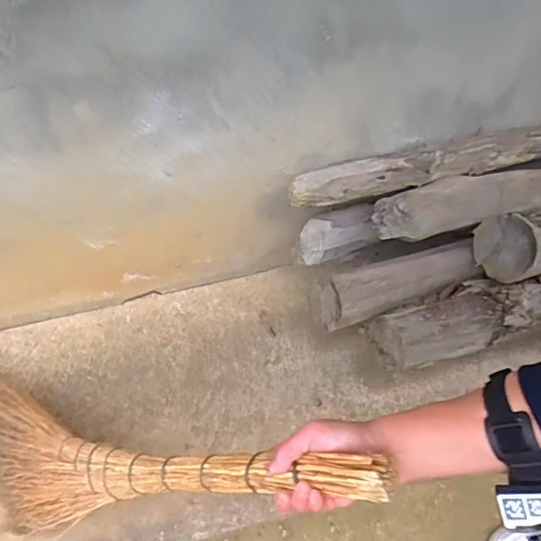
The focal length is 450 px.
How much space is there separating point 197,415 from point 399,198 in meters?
0.580

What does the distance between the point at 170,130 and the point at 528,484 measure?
0.592 meters

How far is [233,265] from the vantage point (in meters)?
1.030

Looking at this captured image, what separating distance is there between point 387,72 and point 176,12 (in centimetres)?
34.5

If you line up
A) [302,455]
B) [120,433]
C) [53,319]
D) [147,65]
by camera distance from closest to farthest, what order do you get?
1. [302,455]
2. [147,65]
3. [120,433]
4. [53,319]

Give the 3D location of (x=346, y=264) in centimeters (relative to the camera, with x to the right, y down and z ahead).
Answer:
(17.0, -1.2, 100.2)

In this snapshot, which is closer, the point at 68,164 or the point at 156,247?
the point at 68,164

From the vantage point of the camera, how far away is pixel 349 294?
0.785m

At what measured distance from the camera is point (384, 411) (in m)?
0.927

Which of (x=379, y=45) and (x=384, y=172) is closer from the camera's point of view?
(x=379, y=45)

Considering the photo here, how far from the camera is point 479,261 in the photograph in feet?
2.638

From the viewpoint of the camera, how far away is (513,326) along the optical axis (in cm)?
72.7

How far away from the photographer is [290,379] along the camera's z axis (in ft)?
3.118

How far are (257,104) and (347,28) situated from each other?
16.6 centimetres

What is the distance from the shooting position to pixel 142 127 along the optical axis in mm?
635

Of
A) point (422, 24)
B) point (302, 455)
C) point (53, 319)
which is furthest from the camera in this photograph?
point (53, 319)

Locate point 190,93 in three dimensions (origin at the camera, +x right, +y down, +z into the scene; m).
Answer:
(-0.110, -0.243, 0.611)

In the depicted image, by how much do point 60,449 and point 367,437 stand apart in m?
0.520

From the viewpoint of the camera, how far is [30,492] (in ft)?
2.373

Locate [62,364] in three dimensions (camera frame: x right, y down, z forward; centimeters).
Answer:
(-44.8, 20.2, 96.2)

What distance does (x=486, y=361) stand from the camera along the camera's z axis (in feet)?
3.156

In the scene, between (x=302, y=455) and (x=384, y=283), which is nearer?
(x=302, y=455)

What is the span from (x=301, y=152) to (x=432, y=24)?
0.879 ft
